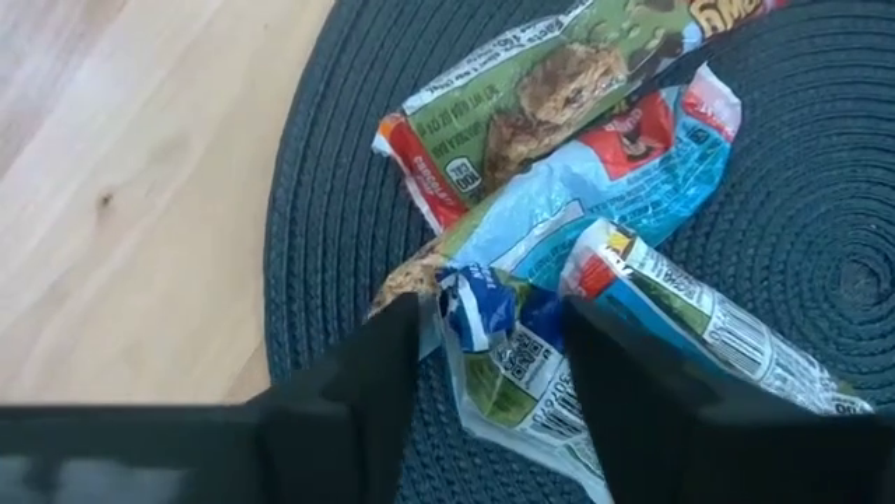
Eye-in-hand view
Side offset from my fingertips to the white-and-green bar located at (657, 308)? Right by 1.7 in.
